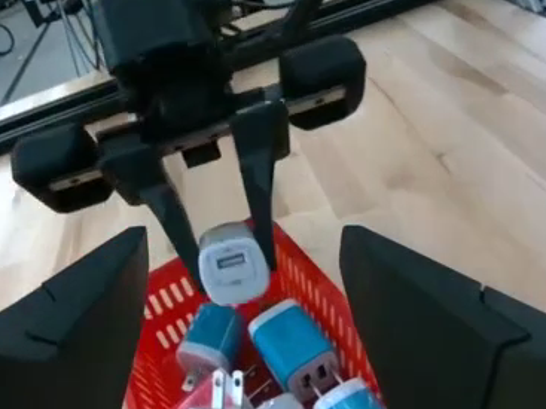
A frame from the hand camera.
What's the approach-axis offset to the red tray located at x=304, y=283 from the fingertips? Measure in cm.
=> Approximately 13.3cm.
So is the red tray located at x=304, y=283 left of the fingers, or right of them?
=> Right.
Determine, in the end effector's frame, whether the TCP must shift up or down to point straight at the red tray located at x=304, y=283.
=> Down.
